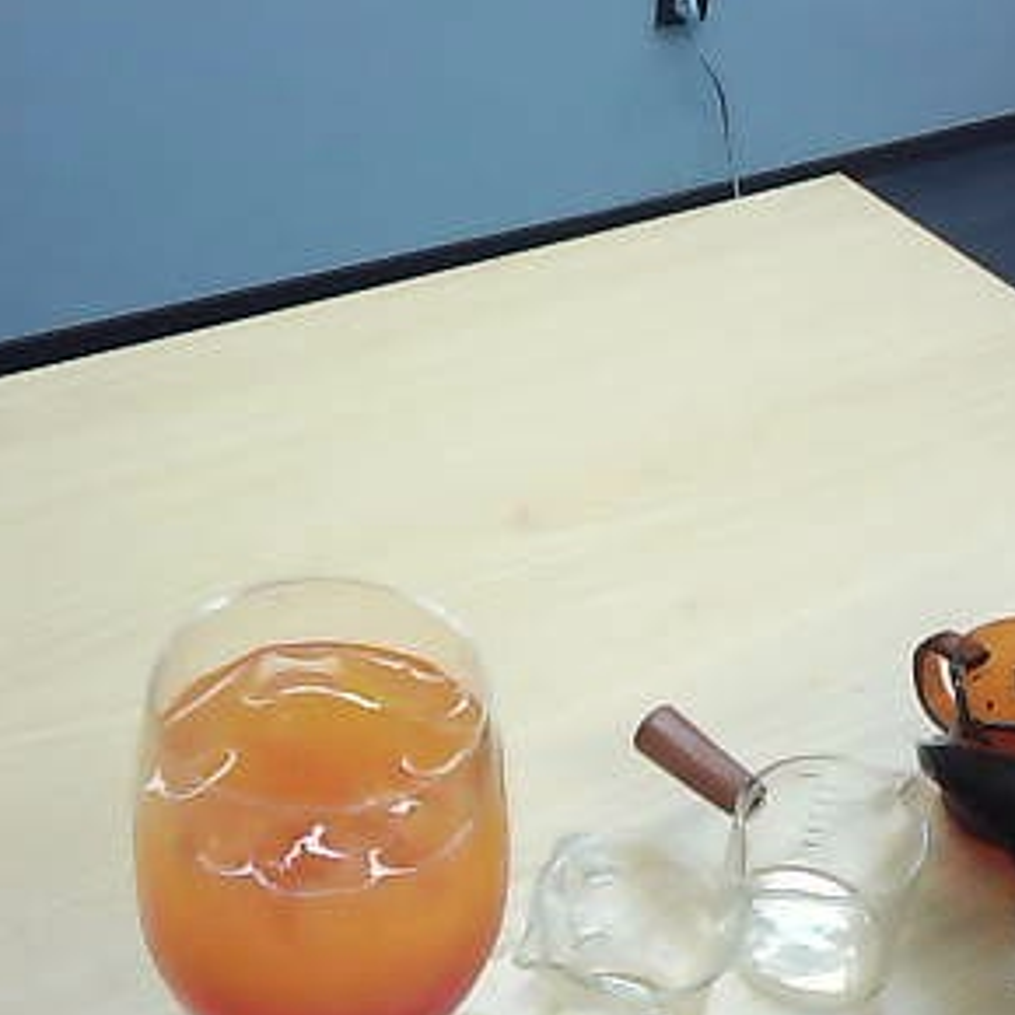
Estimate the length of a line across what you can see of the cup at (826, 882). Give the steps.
Actual size ≈ 5.9 cm
Opposite edges: (743, 882), (911, 882)
Size in pixels = 911 - 743 = 168 px
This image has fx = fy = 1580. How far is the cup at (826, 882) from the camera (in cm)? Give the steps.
Distance from the camera = focal length × actual size / size in pixels = 1580 × 5.9 / 168 = 55.5 cm
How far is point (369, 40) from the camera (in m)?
2.053
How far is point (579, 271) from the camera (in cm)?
82.9
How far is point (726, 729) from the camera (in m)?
0.592
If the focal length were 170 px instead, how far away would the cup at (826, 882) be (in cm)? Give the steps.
Distance from the camera = focal length × actual size / size in pixels = 170 × 5.9 / 168 = 6.0 cm
